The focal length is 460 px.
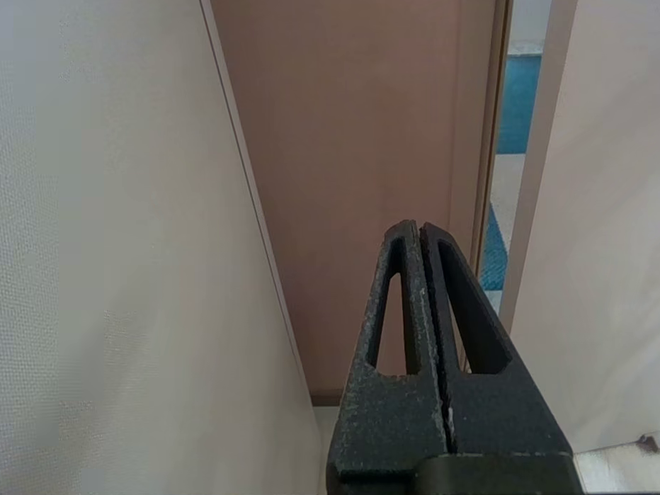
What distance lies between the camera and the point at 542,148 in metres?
0.482

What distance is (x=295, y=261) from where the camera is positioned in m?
0.738

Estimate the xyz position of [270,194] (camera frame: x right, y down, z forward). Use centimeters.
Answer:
(-8.0, -7.5, 66.0)

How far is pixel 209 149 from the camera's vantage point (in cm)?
47.5

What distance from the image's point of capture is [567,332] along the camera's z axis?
0.642 m

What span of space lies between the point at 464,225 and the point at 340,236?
0.621 ft

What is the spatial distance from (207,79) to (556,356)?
2.011ft

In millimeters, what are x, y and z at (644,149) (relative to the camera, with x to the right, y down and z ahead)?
(347, -109, 471)

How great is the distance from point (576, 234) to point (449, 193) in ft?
0.615

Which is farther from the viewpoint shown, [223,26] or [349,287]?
[349,287]

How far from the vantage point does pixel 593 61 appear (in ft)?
1.370

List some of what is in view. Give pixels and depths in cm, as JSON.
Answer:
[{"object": "doorstop", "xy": [656, 440], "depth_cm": 80.2}]

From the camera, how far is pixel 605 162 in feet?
1.577

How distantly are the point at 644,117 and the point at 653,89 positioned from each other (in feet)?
0.095

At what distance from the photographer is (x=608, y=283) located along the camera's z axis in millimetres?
587

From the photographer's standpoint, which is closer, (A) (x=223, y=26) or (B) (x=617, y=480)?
(A) (x=223, y=26)

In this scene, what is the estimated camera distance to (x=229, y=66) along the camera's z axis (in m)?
0.551
